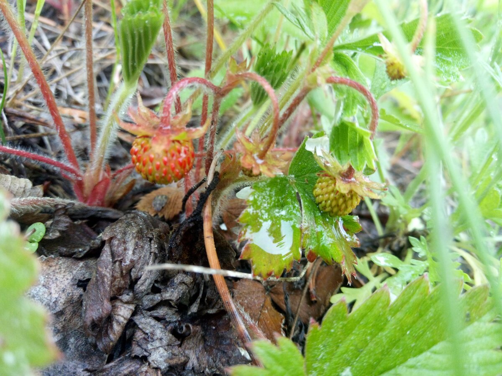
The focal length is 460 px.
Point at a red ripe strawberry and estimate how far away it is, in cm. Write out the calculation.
Pixel: (162, 144)
Edges: (138, 96), (180, 178)
Apparent size = sqrt((180 - 138)^2 + (178 - 96)^2) = 92 px
Physical size: about 1.8 cm
Depth = focal length * physical size / apparent size = 460 * 1.8 / 92 = 9.0 cm
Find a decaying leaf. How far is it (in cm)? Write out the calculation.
Pixel: (122, 274)
Edges: (98, 346), (147, 214)
Apparent size = sqrt((147 - 98)^2 + (346 - 214)^2) = 141 px
Physical size: about 3.1 cm
Depth = focal length * physical size / apparent size = 460 * 3.1 / 141 = 10.1 cm
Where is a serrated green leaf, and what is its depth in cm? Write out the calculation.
Pixel: (444, 46)
Edges: (335, 46), (479, 41)
Apparent size = sqrt((479 - 335)^2 + (46 - 41)^2) = 144 px
Physical size: about 3.4 cm
Depth = focal length * physical size / apparent size = 460 * 3.4 / 144 = 10.9 cm
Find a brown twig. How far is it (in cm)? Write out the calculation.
Pixel: (216, 266)
Edges: (213, 161), (243, 344)
Apparent size = sqrt((243 - 213)^2 + (344 - 161)^2) = 185 px
Physical size: about 3.9 cm
Depth = focal length * physical size / apparent size = 460 * 3.9 / 185 = 9.7 cm
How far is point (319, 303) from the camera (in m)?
0.12
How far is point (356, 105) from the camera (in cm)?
9.4
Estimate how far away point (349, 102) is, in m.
0.09
